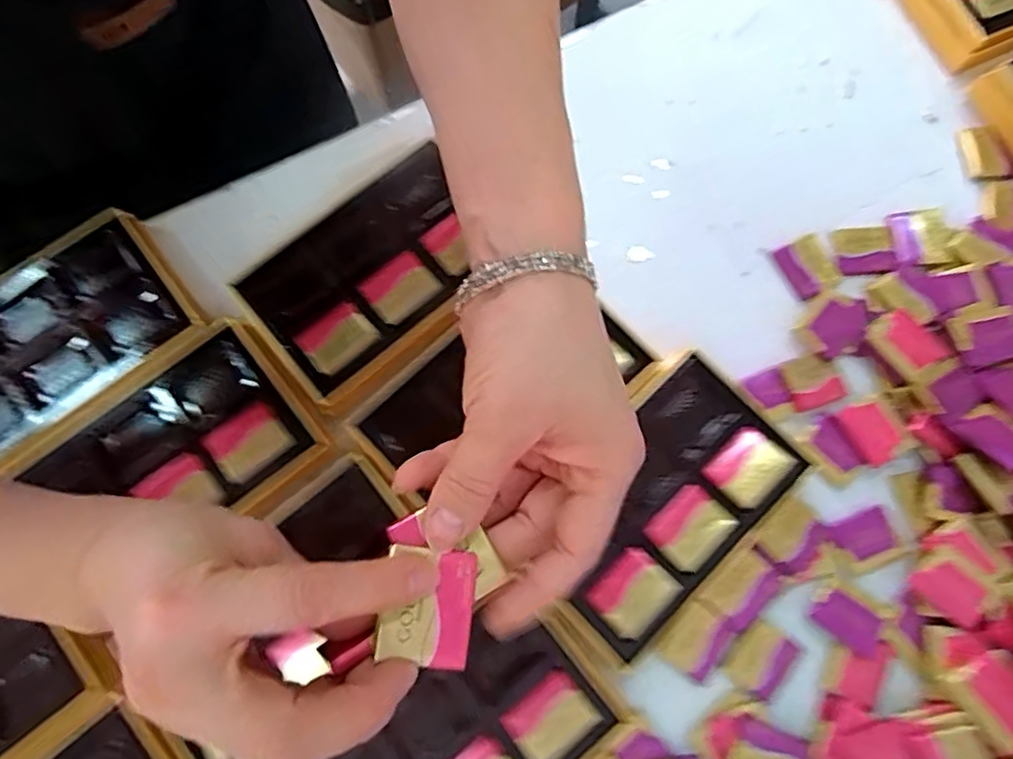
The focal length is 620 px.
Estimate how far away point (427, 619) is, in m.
0.213
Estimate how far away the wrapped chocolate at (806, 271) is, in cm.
41.7
